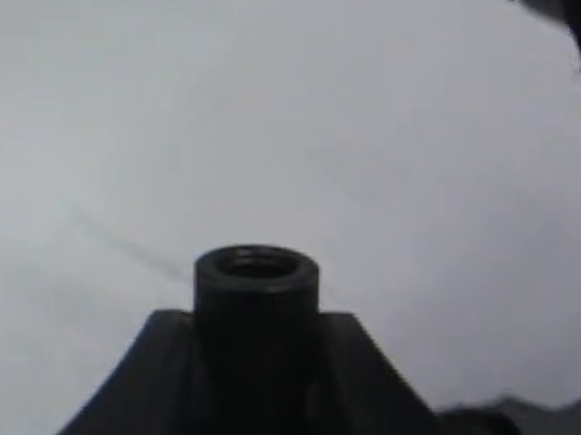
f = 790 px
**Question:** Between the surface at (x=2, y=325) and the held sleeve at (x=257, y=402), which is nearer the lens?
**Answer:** The held sleeve at (x=257, y=402).

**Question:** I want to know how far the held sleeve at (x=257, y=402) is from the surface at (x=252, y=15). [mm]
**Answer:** Approximately 586 millimeters.

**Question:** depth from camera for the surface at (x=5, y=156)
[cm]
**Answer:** Approximately 72.6 centimeters.

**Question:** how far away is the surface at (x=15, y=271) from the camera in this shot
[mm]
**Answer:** Approximately 615 millimeters.

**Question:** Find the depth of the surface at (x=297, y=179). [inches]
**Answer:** Approximately 27.9 inches.

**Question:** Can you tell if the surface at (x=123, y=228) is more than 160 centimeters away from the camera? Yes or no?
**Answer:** No.

